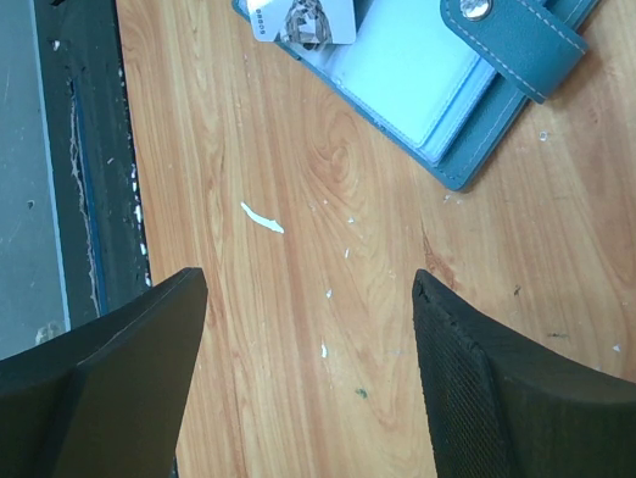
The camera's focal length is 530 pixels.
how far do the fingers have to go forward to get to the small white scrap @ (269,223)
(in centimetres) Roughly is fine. About 8 centimetres.
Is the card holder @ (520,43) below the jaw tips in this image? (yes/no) No.
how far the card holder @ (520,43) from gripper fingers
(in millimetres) About 94 millimetres.
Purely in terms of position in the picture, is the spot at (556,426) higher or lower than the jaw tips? Lower.
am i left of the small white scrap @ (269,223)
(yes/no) No.
